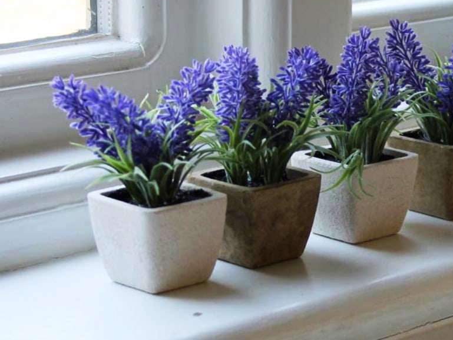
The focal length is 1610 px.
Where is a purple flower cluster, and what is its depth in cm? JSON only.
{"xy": [133, 121], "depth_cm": 103.1}
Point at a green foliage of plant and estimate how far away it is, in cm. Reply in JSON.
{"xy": [144, 179], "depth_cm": 103.6}
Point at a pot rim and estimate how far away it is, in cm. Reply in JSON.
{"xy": [145, 210], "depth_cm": 103.5}
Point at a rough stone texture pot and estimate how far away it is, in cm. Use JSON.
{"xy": [157, 240], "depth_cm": 104.3}
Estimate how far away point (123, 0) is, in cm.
123.8
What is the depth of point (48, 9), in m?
1.200
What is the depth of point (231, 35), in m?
1.229
